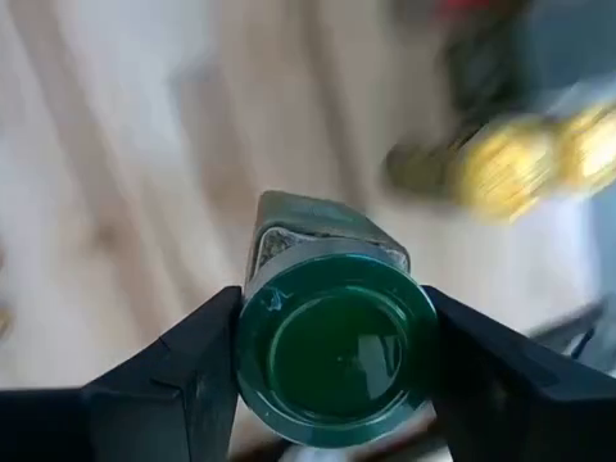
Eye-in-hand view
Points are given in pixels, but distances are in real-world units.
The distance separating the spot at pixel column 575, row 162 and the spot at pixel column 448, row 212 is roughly one hundred fourteen millimetres.
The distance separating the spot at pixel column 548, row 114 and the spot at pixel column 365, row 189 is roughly one hundred twenty-seven millimetres.
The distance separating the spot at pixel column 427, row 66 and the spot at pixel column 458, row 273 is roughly one hundred sixty-eight millimetres.
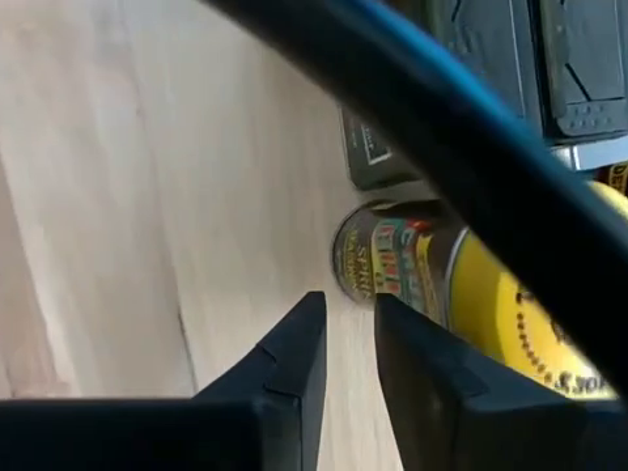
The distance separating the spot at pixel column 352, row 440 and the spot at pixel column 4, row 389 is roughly one hundred sixty-eight millimetres.
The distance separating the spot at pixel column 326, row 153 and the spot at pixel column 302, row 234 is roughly thirty-seven millimetres.
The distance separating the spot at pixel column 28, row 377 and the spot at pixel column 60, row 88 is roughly one hundred forty-one millimetres.
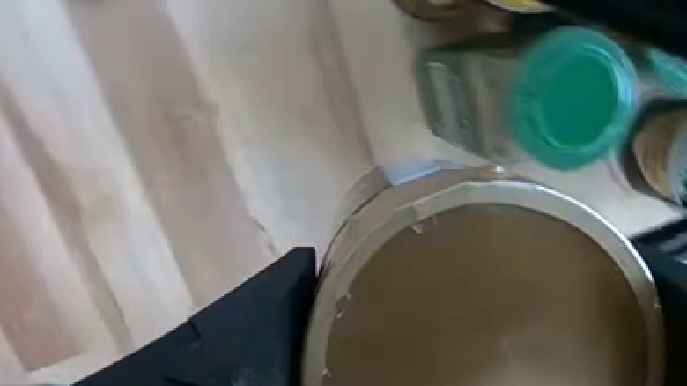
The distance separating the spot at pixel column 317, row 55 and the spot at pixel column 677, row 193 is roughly one hundred ninety-one millimetres.
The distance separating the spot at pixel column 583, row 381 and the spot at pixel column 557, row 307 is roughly thirteen millimetres.
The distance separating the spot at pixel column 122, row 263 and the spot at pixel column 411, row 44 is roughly one hundred eighty-seven millimetres.
